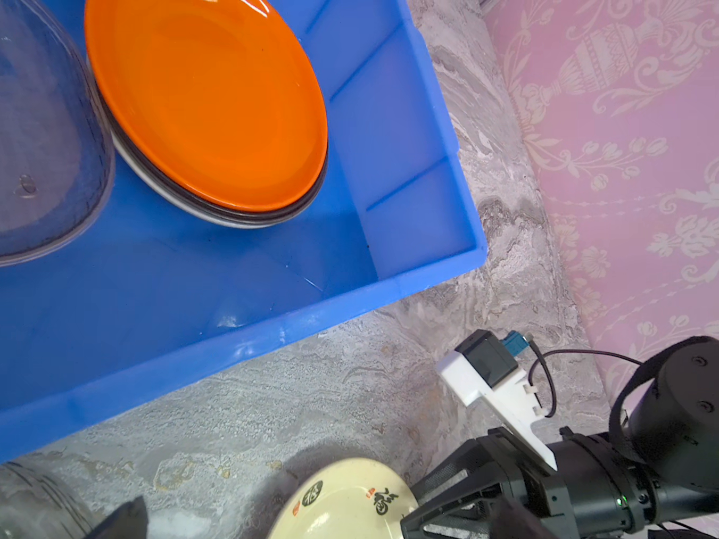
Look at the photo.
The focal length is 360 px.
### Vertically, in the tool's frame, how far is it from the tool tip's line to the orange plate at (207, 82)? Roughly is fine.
107 mm up

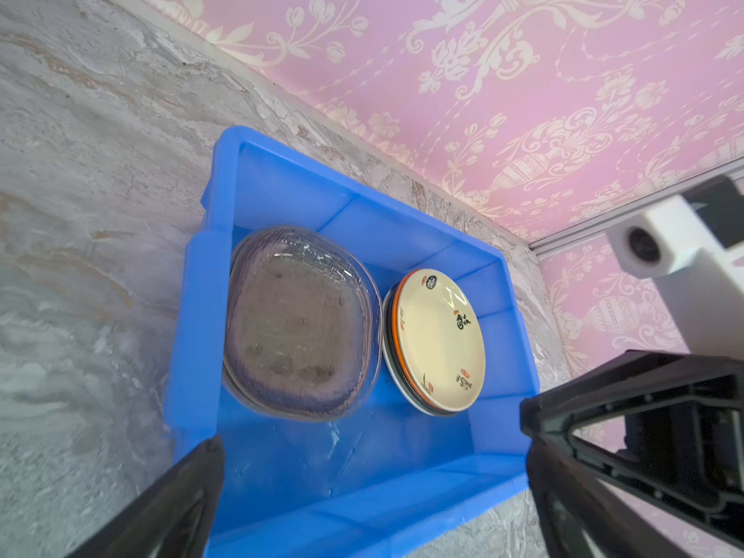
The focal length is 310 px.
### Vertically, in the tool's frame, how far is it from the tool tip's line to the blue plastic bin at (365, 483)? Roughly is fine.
197 mm down

